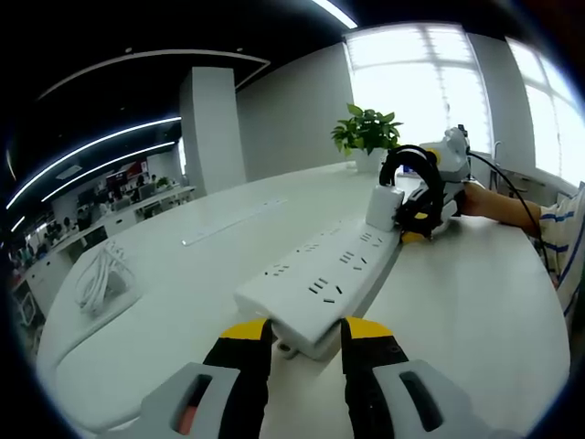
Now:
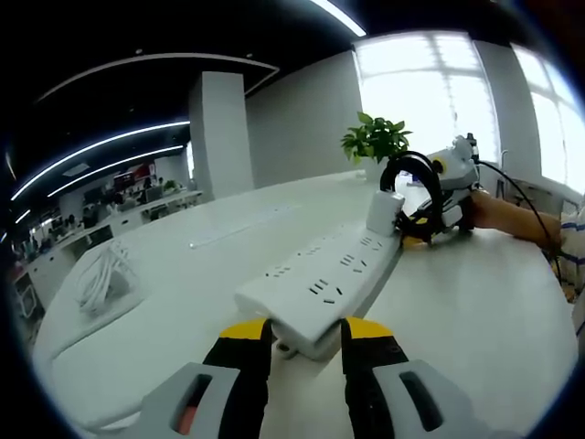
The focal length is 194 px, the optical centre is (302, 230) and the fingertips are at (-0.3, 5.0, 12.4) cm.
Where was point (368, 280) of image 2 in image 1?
[368, 278]
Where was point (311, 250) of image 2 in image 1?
[310, 246]
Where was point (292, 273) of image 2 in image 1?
[291, 271]
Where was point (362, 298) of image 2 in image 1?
[362, 297]
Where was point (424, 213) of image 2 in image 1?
[418, 205]
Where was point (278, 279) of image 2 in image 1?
[277, 278]
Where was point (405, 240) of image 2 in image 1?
[405, 235]
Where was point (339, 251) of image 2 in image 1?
[338, 247]
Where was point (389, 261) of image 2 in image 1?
[389, 257]
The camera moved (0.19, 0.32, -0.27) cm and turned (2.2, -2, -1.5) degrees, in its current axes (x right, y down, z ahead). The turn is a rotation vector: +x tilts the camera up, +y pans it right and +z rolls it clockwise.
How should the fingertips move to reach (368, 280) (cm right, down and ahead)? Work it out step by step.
Same point in image 1: (368, 278)
Lens distortion: small
With the camera's turn undone = (368, 278) rotated by (-2.2, 2, 1.5) degrees = (375, 288)
Disparity in y = 288 - 280 = 8 px, too small to triangulate
Estimated depth ~ 15.7 cm
Right of the camera ~ 5.7 cm
Down from the camera ~ 4.3 cm
Offset = (right, down, depth) - fingertips = (5.7, 4.3, 15.7) - (-0.3, 5.0, 12.4) = (6.0, -0.7, 3.3) cm
Would closing now pinch that exact spot? no
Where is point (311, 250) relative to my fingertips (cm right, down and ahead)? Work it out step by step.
Same point in image 1: (310, 246)
Lens distortion: small
With the camera's turn undone = (310, 246) rotated by (-2.2, 2, 1.5) degrees = (316, 254)
Disparity in x = 316 - 311 = 5 px, too small to triangulate
Estimated depth ~ 18.8 cm
Right of the camera = (x - centre x) * depth / focal length = (311 - 302) * 18.8 / 194 = 0.9 cm
Down from the camera = (y - centre y) * depth / focal length = (250 - 230) * 18.8 / 194 = 1.9 cm
Offset = (right, down, depth) - fingertips = (0.9, 1.9, 18.8) - (-0.3, 5.0, 12.4) = (1.2, -3.1, 6.4) cm
Would closing now pinch that exact spot? no
